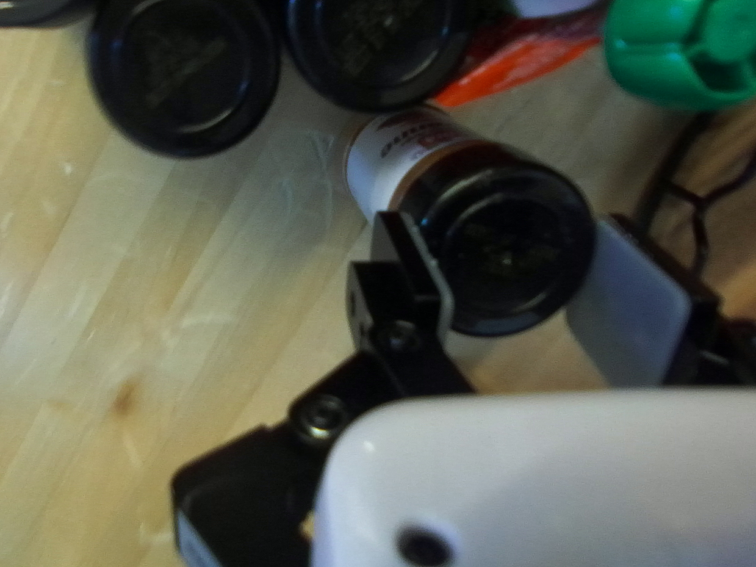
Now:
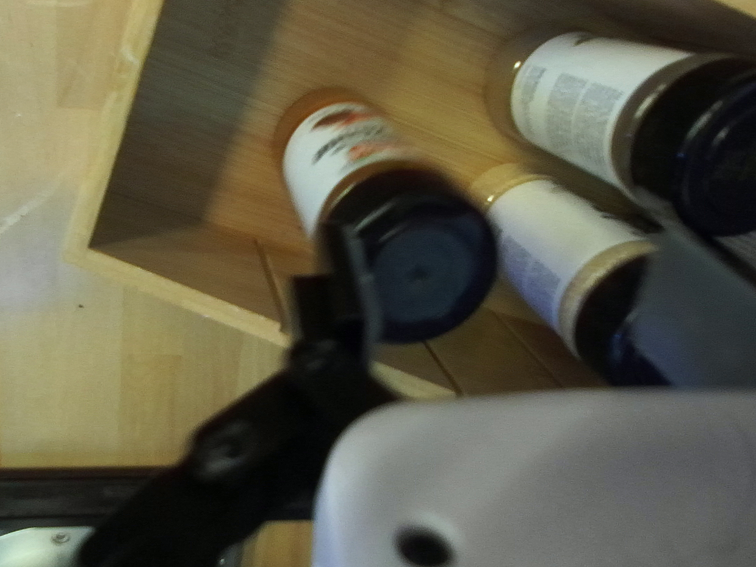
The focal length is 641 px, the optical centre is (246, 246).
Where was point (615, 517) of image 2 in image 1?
on the gripper
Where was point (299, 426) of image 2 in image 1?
on the gripper
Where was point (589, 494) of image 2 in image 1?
on the gripper
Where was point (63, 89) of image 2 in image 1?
hidden
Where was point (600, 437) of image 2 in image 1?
on the gripper
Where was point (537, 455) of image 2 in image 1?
on the gripper
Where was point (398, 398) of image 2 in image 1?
on the gripper
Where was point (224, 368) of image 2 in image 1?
out of view
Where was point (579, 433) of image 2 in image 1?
on the gripper
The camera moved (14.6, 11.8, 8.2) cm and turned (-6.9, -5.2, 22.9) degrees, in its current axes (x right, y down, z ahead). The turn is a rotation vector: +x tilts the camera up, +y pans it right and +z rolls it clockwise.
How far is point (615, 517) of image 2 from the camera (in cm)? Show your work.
Match in image 1: it moves with the camera, so can't triangulate
Depth ≈ 7.1 cm
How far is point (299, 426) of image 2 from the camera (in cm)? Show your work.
Match in image 1: it moves with the camera, so can't triangulate
Depth ≈ 11.2 cm
